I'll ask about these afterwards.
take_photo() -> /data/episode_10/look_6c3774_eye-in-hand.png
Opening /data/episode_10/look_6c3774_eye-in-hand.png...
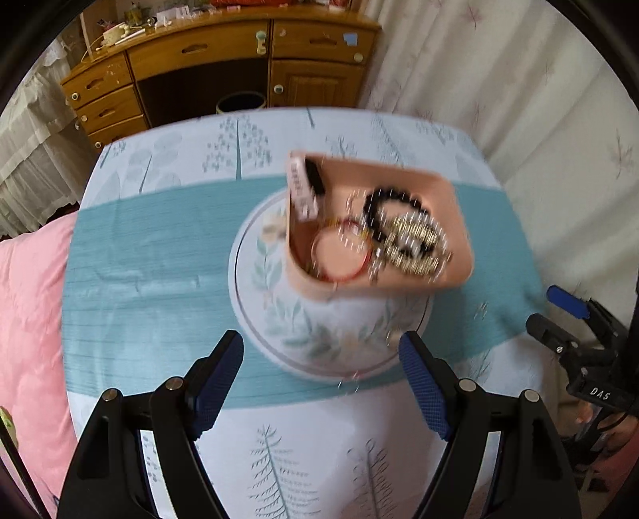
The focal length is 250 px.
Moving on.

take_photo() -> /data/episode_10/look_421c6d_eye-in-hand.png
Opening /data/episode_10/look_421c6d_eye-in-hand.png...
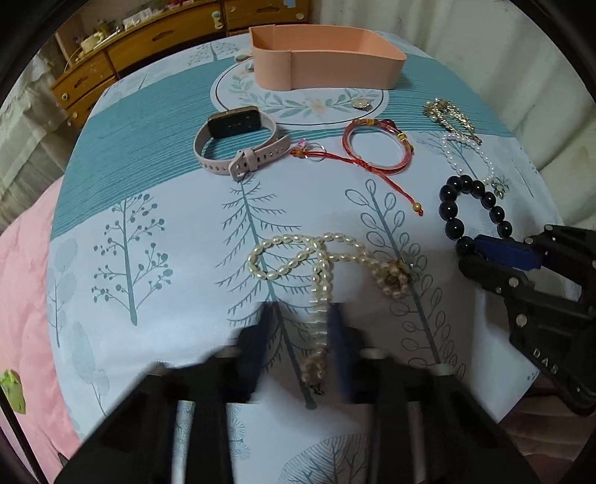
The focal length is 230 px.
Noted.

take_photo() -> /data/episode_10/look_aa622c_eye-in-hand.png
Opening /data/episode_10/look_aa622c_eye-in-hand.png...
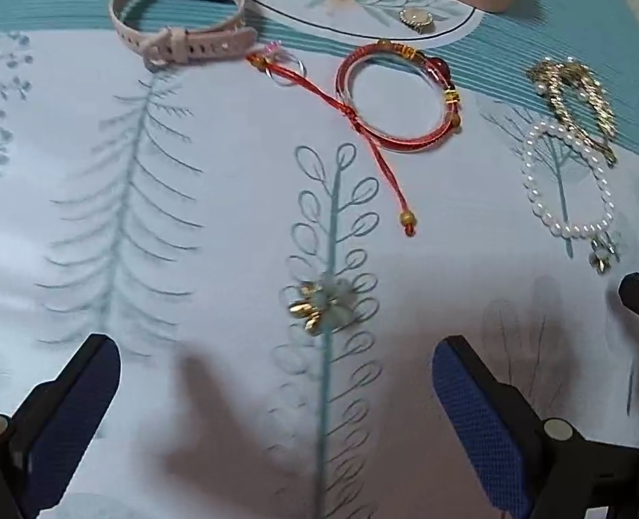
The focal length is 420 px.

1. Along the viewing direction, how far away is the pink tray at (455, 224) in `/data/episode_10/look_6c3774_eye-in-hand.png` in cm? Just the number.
22.6
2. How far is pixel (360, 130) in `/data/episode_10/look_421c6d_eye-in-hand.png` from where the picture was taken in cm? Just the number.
17.6
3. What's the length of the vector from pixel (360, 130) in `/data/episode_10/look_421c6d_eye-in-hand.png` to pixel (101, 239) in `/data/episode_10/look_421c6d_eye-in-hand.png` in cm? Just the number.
24.4
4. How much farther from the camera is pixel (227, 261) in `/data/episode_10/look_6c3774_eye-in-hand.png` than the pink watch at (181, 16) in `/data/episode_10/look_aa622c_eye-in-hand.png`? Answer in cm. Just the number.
4.0
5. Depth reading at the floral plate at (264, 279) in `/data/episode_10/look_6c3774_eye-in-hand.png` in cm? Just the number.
21.6
